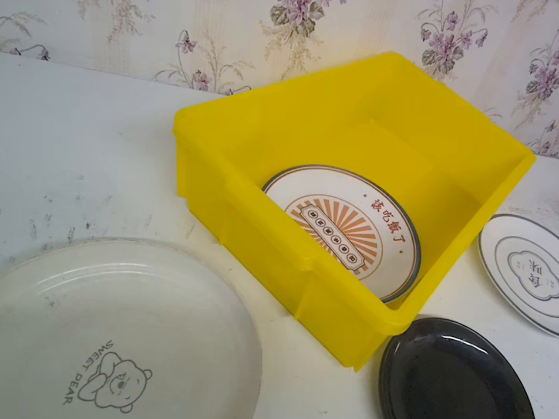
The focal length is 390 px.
The camera is separated from the surface at 41,375 by 11.4 in.
The surface at 363,398 is at a depth of 12.4 in.
The surface at 328,142 has a depth from the camera of 21.1 in.
In terms of distance to the camera, between the surface at 218,232 and the surface at 209,14 the larger belongs to the surface at 209,14.
The distance from the camera to the surface at 413,267 comes out to 15.5 in.
The surface at 401,296 appears at a camera distance of 13.2 in.
Straight-line distance, the surface at 413,267 to the surface at 328,142: 8.3 in.
